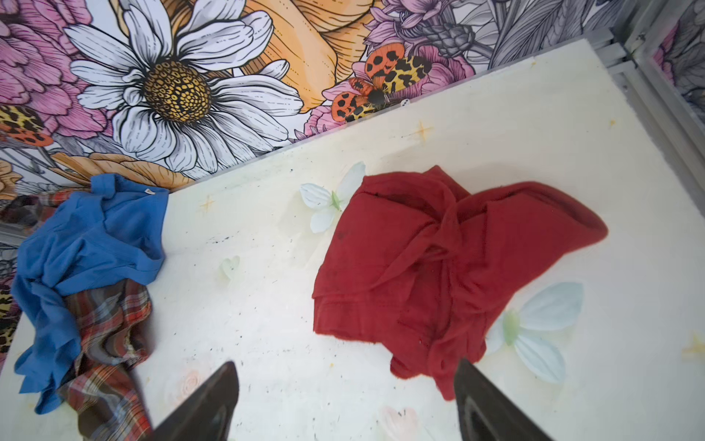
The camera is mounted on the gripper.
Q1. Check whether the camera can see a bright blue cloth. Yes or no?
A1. Yes

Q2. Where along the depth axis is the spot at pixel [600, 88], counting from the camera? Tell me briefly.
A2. That's 10.7 inches.

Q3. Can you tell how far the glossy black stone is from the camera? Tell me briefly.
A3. This photo doesn't show any glossy black stone.

